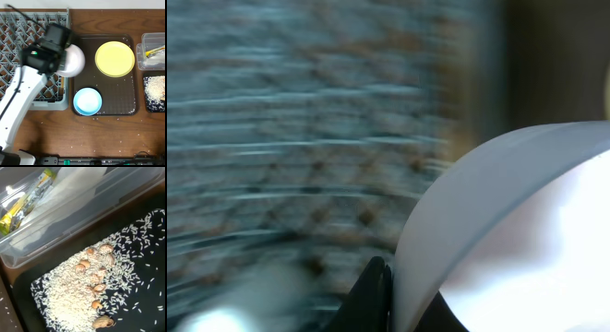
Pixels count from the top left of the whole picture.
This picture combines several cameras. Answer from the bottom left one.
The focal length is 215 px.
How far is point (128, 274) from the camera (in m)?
0.317
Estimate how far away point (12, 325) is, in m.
0.339
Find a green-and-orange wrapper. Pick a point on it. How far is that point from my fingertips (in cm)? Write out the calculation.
Where the fingertips would meet: pixel (73, 326), depth ≈ 9.5 cm
Green-and-orange wrapper: pixel (23, 202), depth ≈ 35.2 cm
Forward = object depth − fingertip depth = 35.2 − 9.5 = 25.7 cm
Right of the fingertips ≈ -8.3 cm
Down from the fingertips ≈ -10.9 cm
Straight-line distance = √(forward² + right² + down²) = √(25.7² + (-8.3)² + (-10.9)²) = 29.1 cm
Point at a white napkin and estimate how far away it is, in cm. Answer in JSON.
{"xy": [70, 178], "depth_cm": 34.4}
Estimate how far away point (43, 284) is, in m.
0.343
